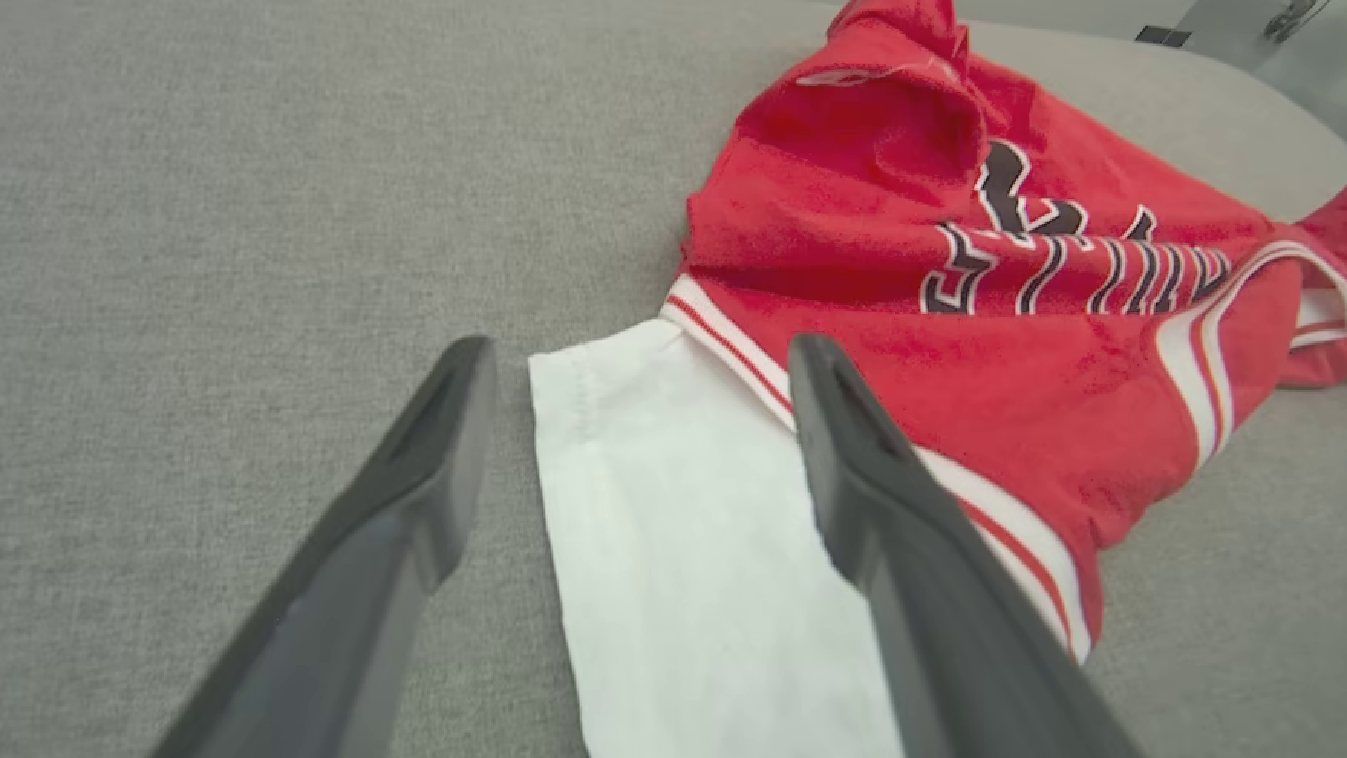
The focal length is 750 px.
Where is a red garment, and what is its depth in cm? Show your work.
Location: (1073, 308)
Edge pixels: (793, 69), (1235, 426)
Apparent size = √((1235 − 793)² + (426 − 69)²) = 568 px
Real size ≈ 18.1 cm
Depth = focal length × real size / apparent size = 750 × 18.1 / 568 = 23.9 cm
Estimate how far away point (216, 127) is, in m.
0.249
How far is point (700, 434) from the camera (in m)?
0.205
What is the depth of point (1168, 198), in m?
0.327
